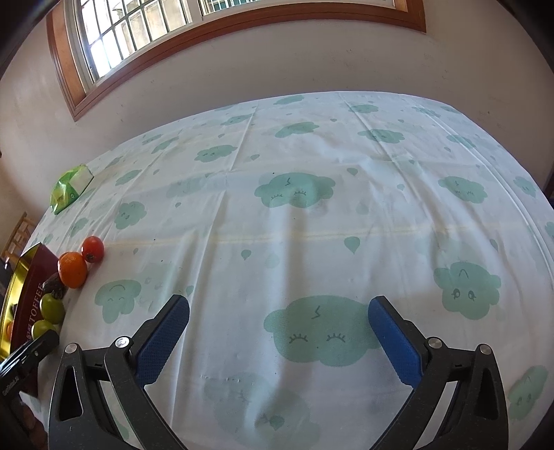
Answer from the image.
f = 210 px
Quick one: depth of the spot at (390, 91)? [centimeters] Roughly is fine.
Its depth is about 53 centimeters.
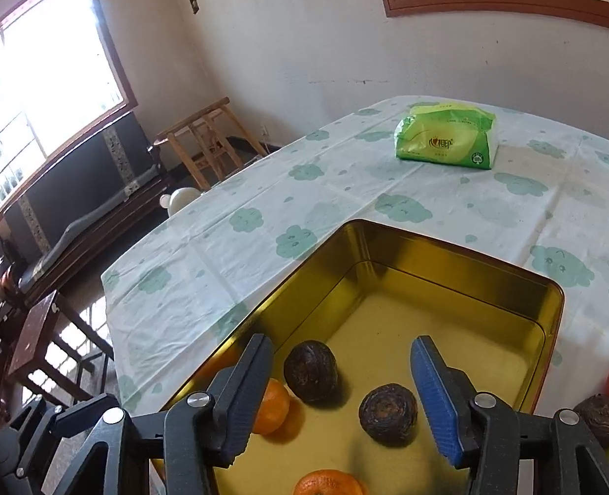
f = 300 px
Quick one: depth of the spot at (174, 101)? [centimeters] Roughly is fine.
Its depth is about 237 centimeters.
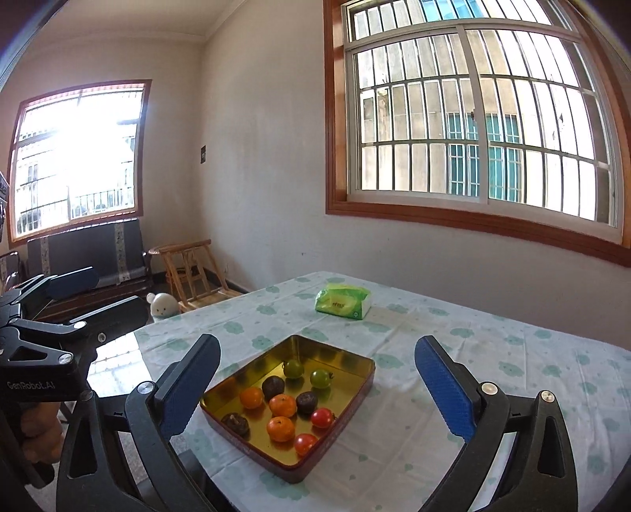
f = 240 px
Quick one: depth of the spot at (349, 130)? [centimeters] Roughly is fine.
Its depth is about 118 centimeters.
